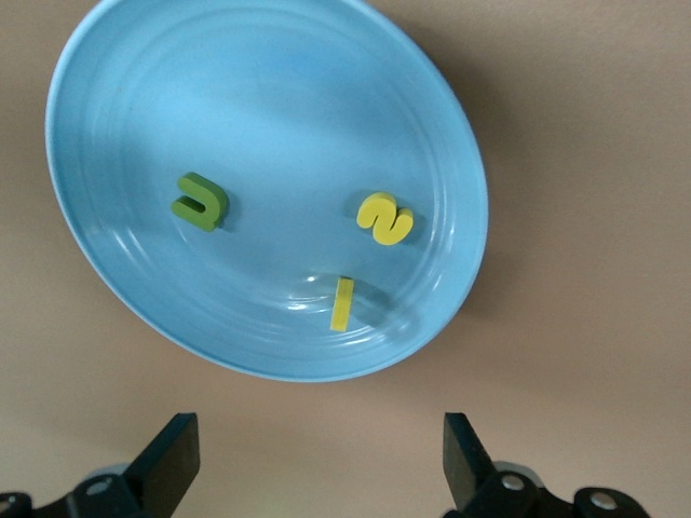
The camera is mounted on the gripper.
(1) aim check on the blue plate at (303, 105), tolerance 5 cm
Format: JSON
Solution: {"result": false}
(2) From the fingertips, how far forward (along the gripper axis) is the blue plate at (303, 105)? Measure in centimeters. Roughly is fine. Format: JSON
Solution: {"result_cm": 2}
